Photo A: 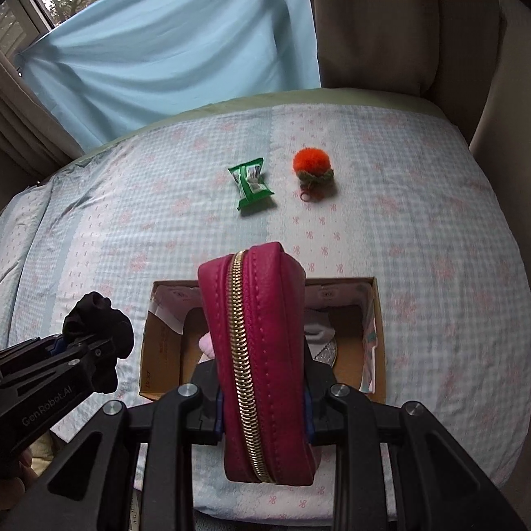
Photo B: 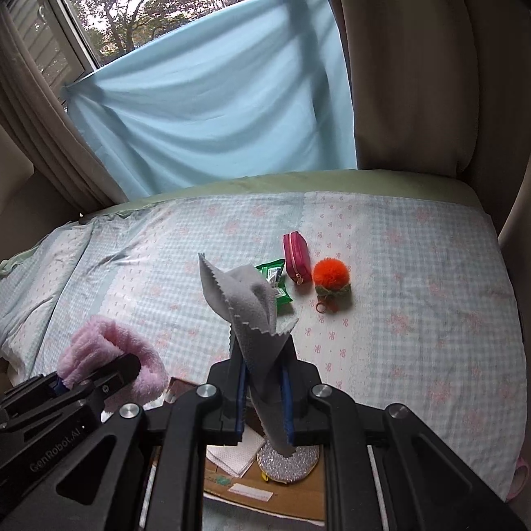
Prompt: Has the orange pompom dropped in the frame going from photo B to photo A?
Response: no

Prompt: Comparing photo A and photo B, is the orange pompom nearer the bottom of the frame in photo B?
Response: yes

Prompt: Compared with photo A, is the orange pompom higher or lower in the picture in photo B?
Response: lower

